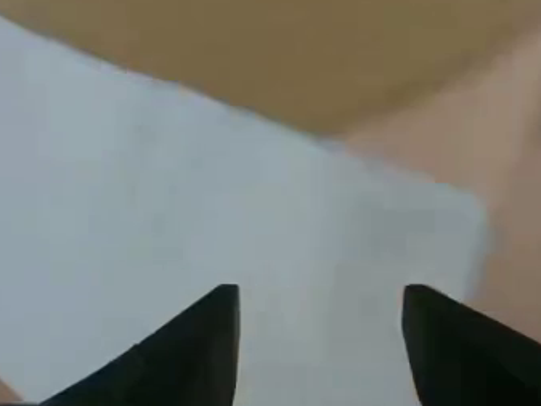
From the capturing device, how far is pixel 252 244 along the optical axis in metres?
0.180

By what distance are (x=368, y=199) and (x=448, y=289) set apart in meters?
0.038

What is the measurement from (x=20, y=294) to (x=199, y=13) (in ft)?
0.429

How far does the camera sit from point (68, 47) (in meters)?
0.219

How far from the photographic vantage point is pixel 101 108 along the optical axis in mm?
208

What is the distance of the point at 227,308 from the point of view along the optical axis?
0.092 m

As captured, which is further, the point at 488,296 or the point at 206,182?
the point at 206,182

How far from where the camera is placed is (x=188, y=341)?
7.6 centimetres

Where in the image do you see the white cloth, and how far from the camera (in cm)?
[143,231], 19.1 cm

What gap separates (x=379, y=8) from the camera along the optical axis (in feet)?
0.603

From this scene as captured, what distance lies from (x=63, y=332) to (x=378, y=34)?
0.158m

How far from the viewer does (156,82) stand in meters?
0.203

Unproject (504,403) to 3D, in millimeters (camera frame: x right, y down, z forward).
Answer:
(27, 24, 60)

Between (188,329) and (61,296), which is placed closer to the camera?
(188,329)

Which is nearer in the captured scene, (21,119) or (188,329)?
(188,329)

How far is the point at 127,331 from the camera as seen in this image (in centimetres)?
18.6

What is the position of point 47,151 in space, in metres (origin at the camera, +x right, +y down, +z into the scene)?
(-0.091, -0.021, 0.210)

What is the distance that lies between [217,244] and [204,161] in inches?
1.23
